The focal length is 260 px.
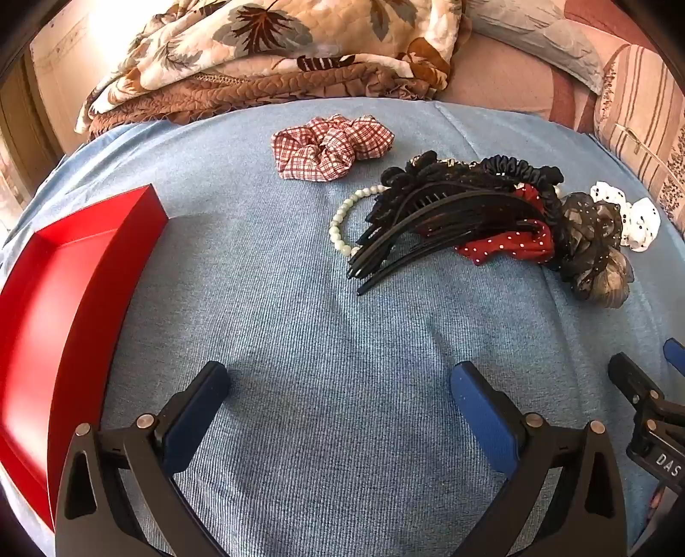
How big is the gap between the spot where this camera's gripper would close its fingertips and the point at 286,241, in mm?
72

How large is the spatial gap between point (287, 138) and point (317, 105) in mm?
176

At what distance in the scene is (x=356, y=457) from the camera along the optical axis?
8.6cm

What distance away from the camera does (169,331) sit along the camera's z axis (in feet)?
0.386

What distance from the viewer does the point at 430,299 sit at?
0.410 feet

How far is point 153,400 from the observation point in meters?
0.096

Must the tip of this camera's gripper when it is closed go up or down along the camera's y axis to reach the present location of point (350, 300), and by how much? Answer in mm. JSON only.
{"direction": "up", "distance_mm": 29}

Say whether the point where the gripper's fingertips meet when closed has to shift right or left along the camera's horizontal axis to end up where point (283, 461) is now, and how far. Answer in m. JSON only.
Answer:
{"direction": "left", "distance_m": 0.022}

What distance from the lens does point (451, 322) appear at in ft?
0.385

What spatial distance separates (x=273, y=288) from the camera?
0.431 feet

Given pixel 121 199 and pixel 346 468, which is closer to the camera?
pixel 346 468

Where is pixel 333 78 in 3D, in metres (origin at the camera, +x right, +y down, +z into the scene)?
(-0.011, -0.313, 0.304)

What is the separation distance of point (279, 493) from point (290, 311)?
0.082 meters

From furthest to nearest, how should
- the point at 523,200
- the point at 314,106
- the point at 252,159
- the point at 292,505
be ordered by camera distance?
1. the point at 314,106
2. the point at 252,159
3. the point at 523,200
4. the point at 292,505

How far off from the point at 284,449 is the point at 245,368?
40 millimetres

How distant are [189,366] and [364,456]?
8.8 cm

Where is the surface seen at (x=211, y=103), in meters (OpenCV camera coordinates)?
(-0.213, -0.303, 0.317)

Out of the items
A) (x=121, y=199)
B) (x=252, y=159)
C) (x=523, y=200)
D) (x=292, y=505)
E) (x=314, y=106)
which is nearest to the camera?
(x=292, y=505)

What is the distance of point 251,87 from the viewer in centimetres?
30.2

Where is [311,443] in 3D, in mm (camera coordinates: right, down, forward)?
(-11, 60, 89)

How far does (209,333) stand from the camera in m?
0.117

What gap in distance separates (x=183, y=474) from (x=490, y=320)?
0.162 metres

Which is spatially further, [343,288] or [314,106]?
[314,106]

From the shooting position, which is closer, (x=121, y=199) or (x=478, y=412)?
(x=478, y=412)

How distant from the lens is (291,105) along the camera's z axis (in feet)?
0.990

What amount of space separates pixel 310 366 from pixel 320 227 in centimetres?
8.4

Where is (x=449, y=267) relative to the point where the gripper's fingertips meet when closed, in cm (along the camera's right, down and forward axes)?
(6.0, -4.6, 0.5)
